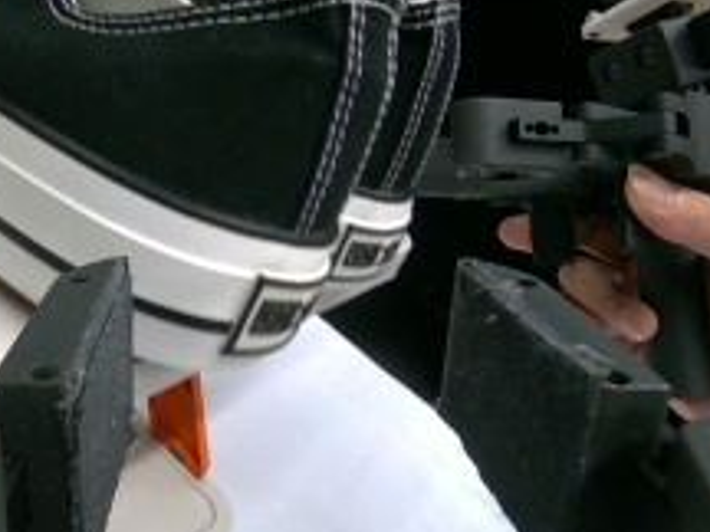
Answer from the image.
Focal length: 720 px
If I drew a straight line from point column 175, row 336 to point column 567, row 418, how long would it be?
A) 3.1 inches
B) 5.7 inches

A

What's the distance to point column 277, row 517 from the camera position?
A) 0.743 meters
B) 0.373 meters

B

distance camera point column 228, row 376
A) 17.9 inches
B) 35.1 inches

A

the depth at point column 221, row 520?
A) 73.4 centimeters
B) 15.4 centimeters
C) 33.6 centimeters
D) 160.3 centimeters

C

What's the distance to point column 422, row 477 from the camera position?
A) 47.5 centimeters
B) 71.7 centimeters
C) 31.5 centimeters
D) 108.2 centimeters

A

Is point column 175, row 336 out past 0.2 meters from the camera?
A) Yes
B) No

B

